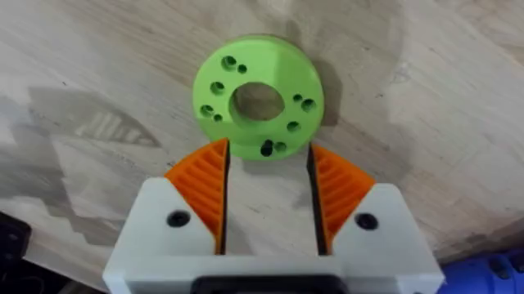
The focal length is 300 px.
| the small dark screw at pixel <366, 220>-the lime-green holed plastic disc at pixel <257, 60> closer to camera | The small dark screw. |
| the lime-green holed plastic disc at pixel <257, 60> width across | 3in. |
